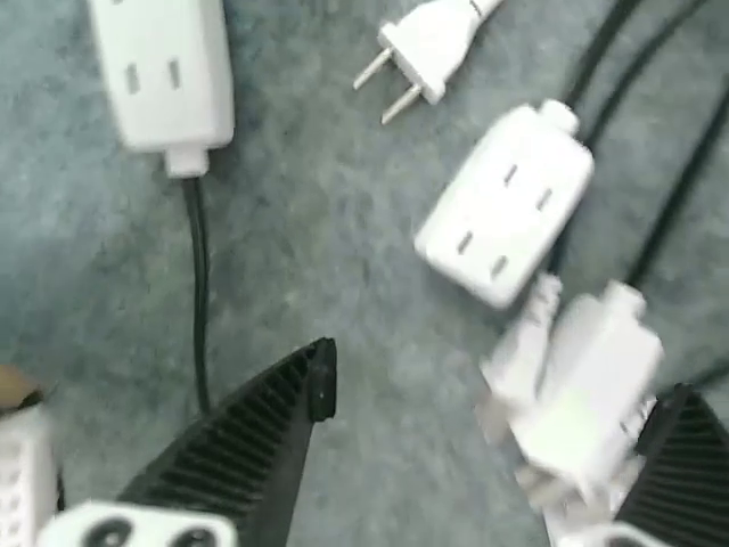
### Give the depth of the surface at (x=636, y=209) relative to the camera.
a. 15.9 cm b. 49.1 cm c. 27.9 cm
a.

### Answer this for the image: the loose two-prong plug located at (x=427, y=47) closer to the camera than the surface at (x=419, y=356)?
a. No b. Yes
b.

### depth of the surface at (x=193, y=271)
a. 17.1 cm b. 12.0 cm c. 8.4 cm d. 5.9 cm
a.

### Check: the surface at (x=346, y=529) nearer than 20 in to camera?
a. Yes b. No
a.

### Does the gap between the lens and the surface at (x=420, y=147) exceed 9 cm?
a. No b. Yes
b.

